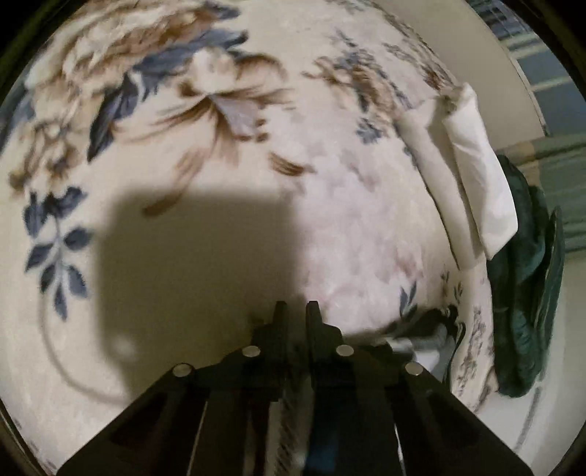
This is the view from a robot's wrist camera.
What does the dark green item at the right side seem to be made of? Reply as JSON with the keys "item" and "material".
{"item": "dark green item", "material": "fabric"}
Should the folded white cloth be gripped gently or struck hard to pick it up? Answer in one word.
Gently
Please compute the straight-line distance between the spot at x=275, y=104 and the folded white cloth at pixel x=473, y=165.
22.3 centimetres
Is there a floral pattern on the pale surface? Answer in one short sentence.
Yes, it is printed with flowers and leaves.
